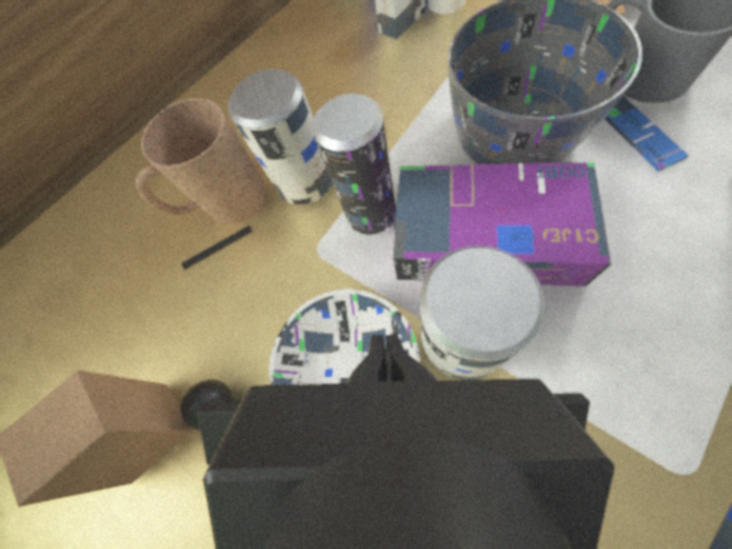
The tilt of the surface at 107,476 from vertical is 0 degrees.
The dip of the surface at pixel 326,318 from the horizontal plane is 46 degrees.
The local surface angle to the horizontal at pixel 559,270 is 90 degrees.
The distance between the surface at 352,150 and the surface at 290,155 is 9.6 centimetres.
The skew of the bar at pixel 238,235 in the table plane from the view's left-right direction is 29 degrees.
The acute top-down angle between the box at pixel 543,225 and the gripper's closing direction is 7 degrees.
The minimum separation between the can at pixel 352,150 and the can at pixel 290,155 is 3.2 centimetres.
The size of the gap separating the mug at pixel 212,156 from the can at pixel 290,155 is 1.1 centimetres.
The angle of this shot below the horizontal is 66 degrees.
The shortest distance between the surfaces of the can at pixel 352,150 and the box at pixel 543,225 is 0.5 centimetres.
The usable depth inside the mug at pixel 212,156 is 9.8 centimetres.
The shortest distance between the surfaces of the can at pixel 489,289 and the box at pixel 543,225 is 1.5 centimetres.
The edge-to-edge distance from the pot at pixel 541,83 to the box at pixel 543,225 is 1.2 centimetres.
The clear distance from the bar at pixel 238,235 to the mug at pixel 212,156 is 1.0 centimetres.
